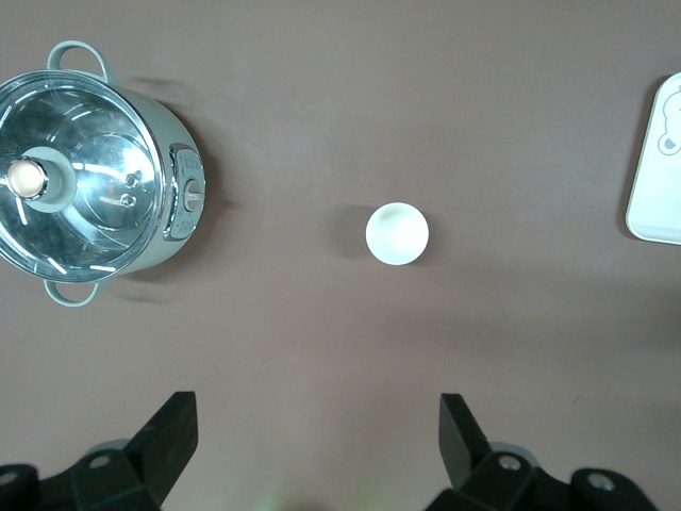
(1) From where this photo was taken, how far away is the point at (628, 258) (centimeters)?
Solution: 57.6 centimeters.
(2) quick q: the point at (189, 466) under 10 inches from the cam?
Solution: No.
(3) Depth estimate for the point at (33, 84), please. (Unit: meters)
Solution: 0.463 meters.
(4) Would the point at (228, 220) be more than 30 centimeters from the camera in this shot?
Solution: Yes.
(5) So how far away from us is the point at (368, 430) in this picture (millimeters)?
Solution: 638 millimeters.
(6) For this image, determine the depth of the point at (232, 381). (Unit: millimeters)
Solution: 640 millimeters.
